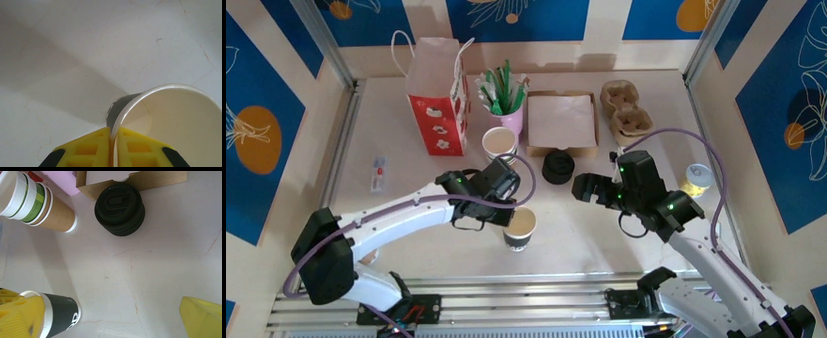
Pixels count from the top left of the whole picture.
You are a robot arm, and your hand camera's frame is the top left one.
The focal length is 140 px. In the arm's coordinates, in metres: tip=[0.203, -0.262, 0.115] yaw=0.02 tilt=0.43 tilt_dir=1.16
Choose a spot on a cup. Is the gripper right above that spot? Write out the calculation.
Cup: pixel (180, 114)
Spot straight below the gripper: (113, 134)
Error right in the picture ≈ 0.066 m
Error up in the picture ≈ 0.003 m
Picture right, in the arm's axes = (cos(yaw), sin(yaw)) = (cos(0.02), sin(0.02)) = (1.000, 0.020)
Picture up, in the arm's axes = (-sin(yaw), cos(yaw)) = (-0.020, 1.000)
Move = error right × picture right + error up × picture up = 0.066 × (1.000, 0.020) + 0.003 × (-0.020, 1.000) = (0.066, 0.004) m
Target = tip + move = (0.203, -0.262) + (0.066, 0.004) = (0.269, -0.258) m
Length of the move = √(0.066² + 0.004²) = 0.066 m
Lined up (within 0.02 m)? 0.066 ≥ 0.02, so no
